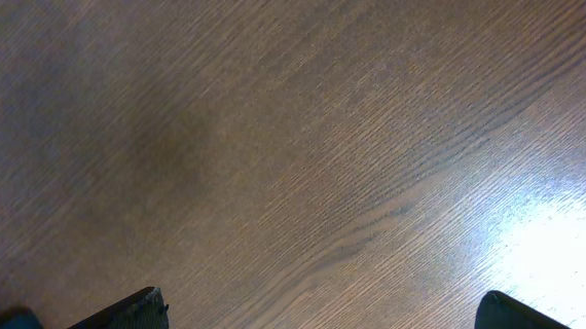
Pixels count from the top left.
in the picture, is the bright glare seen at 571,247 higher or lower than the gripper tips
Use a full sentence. In the picture, the bright glare seen at 571,247 appears higher than the gripper tips.
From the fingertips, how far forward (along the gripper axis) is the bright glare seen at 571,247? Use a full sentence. Looking down the gripper's axis, the fingertips are behind the bright glare seen at 571,247 by 14.0 cm.
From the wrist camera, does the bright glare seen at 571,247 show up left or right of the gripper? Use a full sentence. To grasp the bright glare seen at 571,247, the jaws have to slide right.
